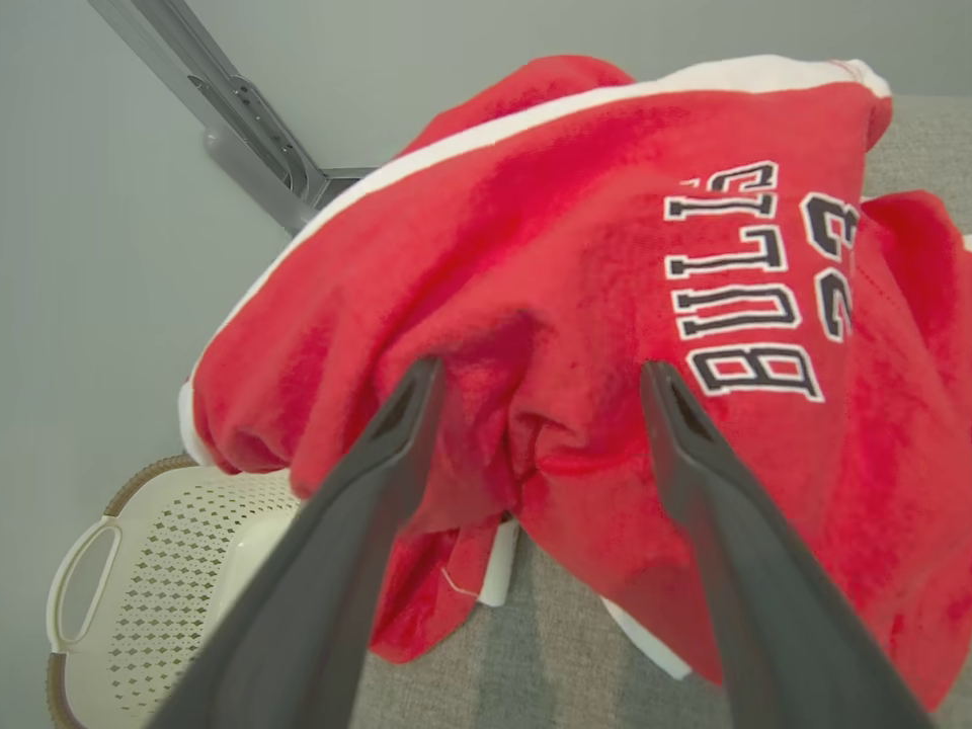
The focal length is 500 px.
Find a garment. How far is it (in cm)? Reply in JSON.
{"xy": [615, 224], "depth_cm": 11.2}
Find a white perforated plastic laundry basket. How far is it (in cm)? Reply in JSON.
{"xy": [191, 524], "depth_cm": 53.6}
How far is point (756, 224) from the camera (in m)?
0.11
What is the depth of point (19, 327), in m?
0.41
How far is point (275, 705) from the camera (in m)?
0.05
